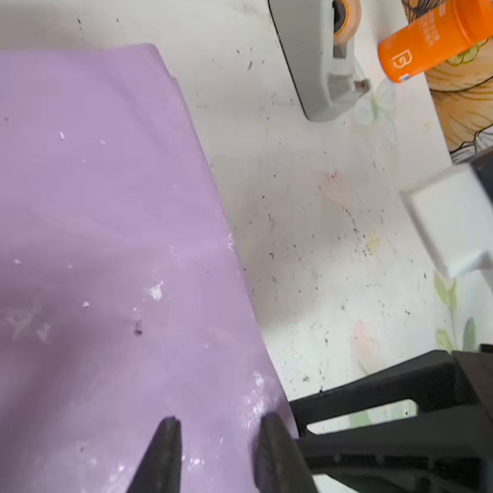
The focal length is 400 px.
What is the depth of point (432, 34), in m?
0.430
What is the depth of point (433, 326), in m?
0.418
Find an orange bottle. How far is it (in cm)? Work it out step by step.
Location: (461, 23)
Edges: (426, 13), (450, 58)
Span in the image = sqrt((450 - 426)^2 + (58 - 13)^2) = 51 px
Physical span: about 5.2 cm
Distance = focal length * physical span / span in the image = 400 * 5.2 / 51 = 40.8 cm
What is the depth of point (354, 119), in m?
0.409
